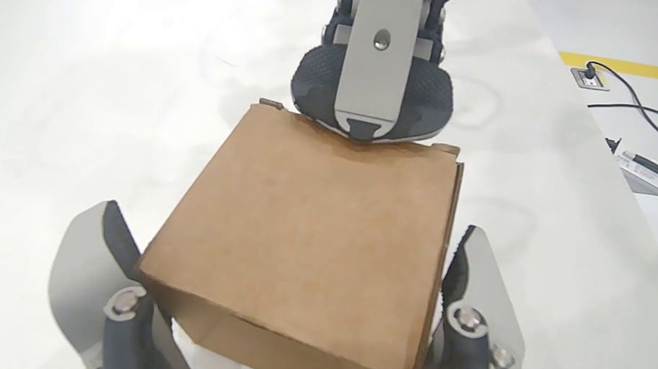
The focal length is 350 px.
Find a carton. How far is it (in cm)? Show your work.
Pixel: (323, 208)
Edge pixels: (166, 221), (437, 287)
Span in pixels = sqrt((437 - 166)^2 + (287 - 221)^2) = 279 px
Actual span ≈ 8.7 cm
Distance from the camera = focal length * actual span / span in pixels = 350 * 8.7 / 279 = 10.9 cm
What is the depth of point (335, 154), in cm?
12.7
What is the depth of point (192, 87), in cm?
26.9
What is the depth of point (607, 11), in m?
1.576
